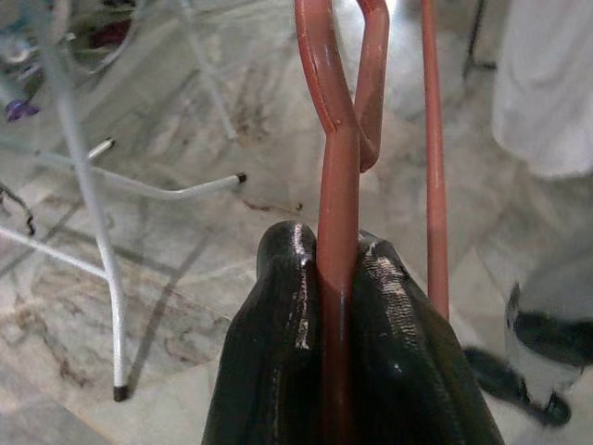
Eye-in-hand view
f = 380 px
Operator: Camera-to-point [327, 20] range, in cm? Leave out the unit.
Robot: 8.8
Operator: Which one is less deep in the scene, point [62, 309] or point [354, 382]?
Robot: point [354, 382]
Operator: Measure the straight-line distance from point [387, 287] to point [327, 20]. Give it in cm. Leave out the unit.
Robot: 6.4
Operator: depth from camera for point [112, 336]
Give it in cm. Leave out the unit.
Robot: 86.9
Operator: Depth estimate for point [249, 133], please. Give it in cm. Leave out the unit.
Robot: 116.5
